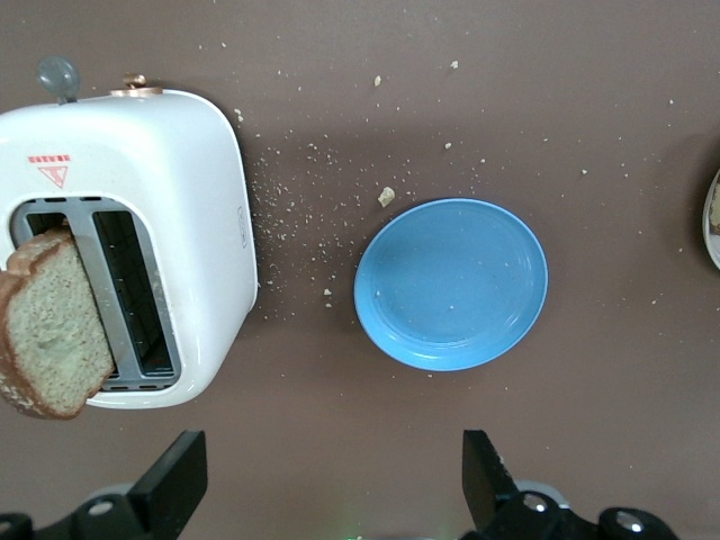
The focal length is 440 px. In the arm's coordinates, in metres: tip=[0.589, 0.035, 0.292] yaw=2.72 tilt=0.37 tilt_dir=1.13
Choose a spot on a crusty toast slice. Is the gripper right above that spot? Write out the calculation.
Crusty toast slice: at (56, 357)
Going straight down, the gripper lands at: (354, 204)
Offset right in the picture ~ -0.180 m
Offset up in the picture ~ -0.032 m
Picture right, in the arm's axes = (cos(yaw), sin(yaw)) = (cos(2.72), sin(2.72)) = (-0.912, 0.409)
Picture up, in the arm's axes = (-sin(yaw), cos(yaw)) = (-0.409, -0.912)
Move = offset right * picture right + offset up * picture up = -0.180 * (-0.912, 0.409) + (-0.032) * (-0.409, -0.912) = (0.177, -0.044) m
Goal = tip + move = (0.589, 0.035) + (0.177, -0.044) = (0.766, -0.009) m
Distance to move = sqrt(0.177**2 + (-0.044)**2) = 0.182 m
Lined up (within 0.02 m)? 0.182 >= 0.02, so no
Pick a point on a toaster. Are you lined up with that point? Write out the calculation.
Toaster: at (136, 165)
Going straight down, the gripper lands at: (354, 204)
Offset right in the picture ~ -0.123 m
Offset up in the picture ~ 0.074 m
Picture right, in the arm's axes = (cos(yaw), sin(yaw)) = (cos(2.72), sin(2.72)) = (-0.912, 0.409)
Picture up, in the arm's axes = (-sin(yaw), cos(yaw)) = (-0.409, -0.912)
Move = offset right * picture right + offset up * picture up = -0.123 * (-0.912, 0.409) + 0.074 * (-0.409, -0.912) = (0.082, -0.118) m
Goal = tip + move = (0.589, 0.035) + (0.082, -0.118) = (0.671, -0.083) m
Distance to move = sqrt(0.082**2 + (-0.118)**2) = 0.144 m
Lined up (within 0.02 m)? 0.144 >= 0.02, so no
